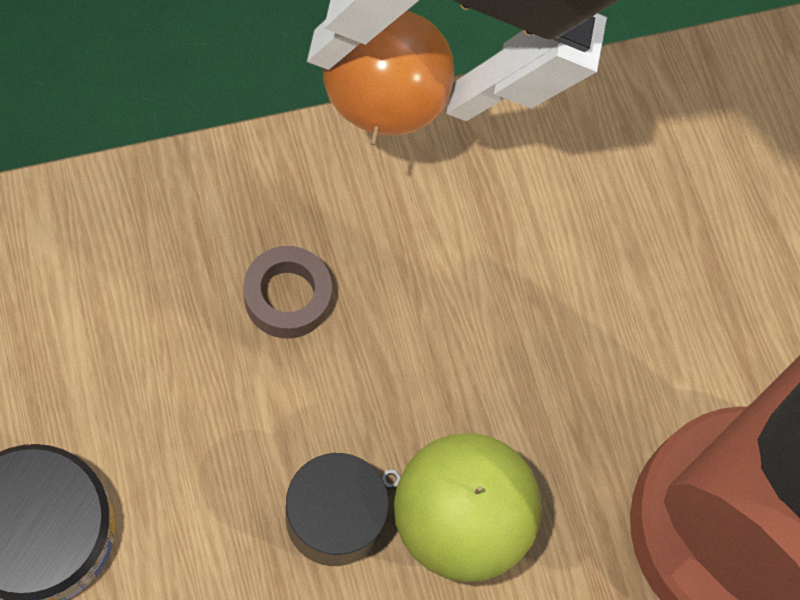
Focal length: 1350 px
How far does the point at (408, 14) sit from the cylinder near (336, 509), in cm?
27.1
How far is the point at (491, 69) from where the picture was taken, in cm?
70.9
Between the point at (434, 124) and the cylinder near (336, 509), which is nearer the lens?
cylinder near (336, 509)
